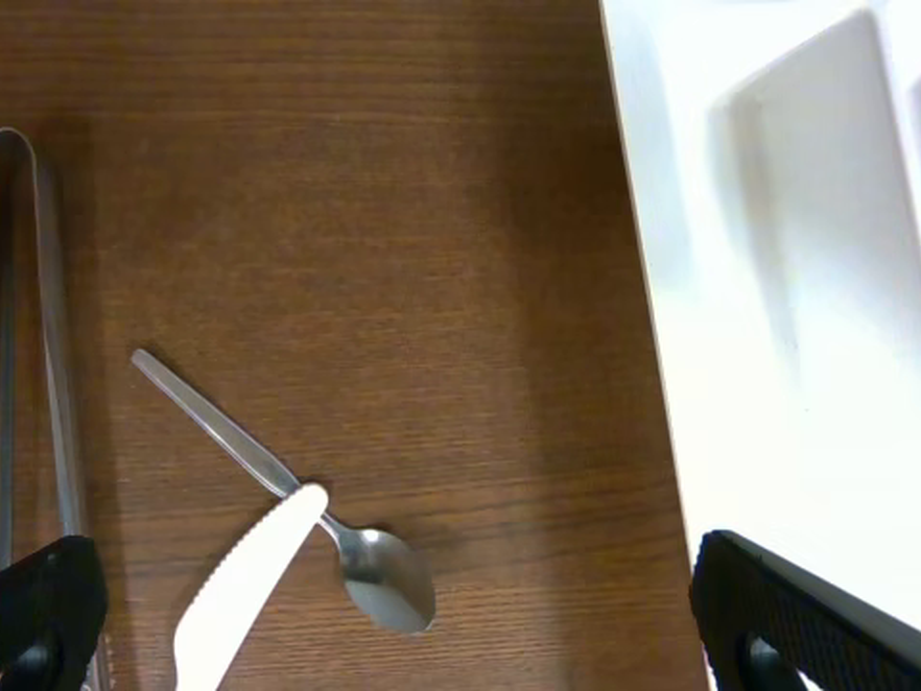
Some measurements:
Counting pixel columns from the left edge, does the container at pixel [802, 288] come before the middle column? no
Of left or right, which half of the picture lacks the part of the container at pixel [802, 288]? left
